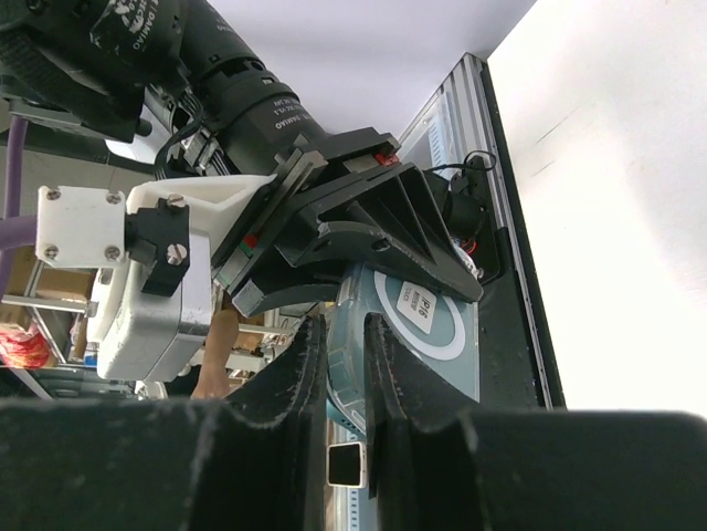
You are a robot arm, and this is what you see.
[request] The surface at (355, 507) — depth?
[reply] 30.6 inches.
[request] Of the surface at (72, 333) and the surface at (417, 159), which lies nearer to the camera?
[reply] The surface at (417, 159).
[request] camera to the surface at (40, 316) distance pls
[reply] 94.2 inches.
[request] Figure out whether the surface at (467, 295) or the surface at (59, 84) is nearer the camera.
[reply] The surface at (59, 84).
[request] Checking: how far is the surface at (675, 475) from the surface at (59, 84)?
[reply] 8.7 inches.
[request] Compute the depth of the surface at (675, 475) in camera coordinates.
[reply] 1.2 inches.
